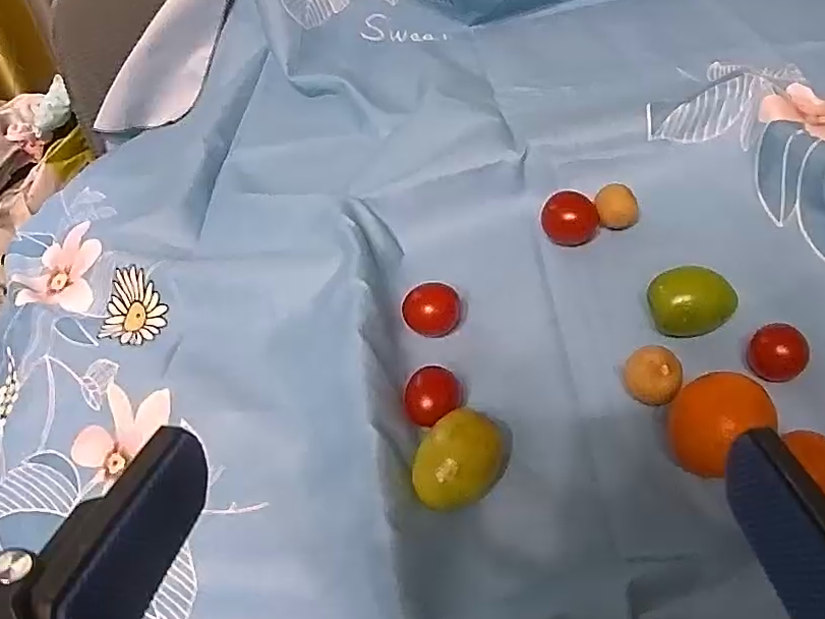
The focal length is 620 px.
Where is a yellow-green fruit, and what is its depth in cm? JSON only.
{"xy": [458, 464], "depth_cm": 24.1}
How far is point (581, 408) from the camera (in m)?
0.28
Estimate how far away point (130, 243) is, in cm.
39.9
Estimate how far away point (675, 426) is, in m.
0.23
